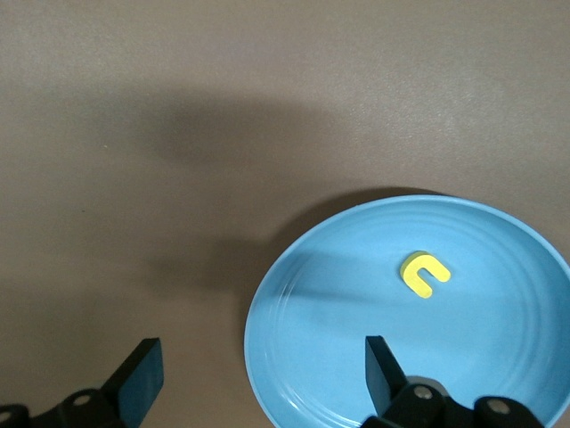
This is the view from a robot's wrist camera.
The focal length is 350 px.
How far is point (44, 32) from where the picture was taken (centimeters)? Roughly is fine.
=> 19 centimeters
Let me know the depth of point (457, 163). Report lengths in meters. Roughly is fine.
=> 0.20 meters
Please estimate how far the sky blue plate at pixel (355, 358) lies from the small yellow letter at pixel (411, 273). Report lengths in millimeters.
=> 72 millimeters
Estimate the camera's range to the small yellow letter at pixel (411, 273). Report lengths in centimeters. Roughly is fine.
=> 20 centimeters
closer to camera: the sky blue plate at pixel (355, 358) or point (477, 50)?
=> point (477, 50)
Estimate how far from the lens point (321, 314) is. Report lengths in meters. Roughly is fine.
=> 0.22 meters
